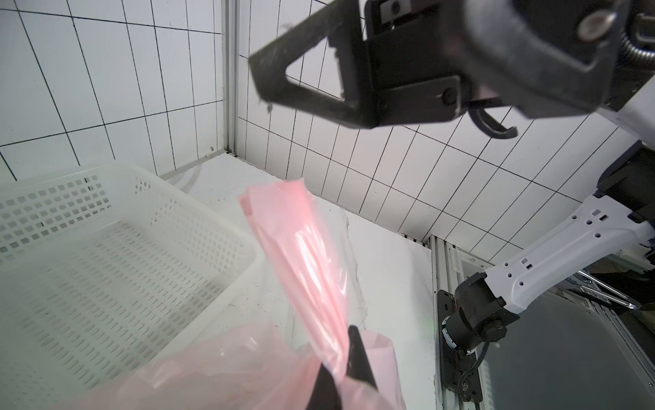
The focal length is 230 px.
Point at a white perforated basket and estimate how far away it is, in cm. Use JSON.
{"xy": [117, 255], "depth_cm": 38.2}
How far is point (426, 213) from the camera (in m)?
0.675
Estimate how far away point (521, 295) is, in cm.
34.6
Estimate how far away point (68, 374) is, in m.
0.266
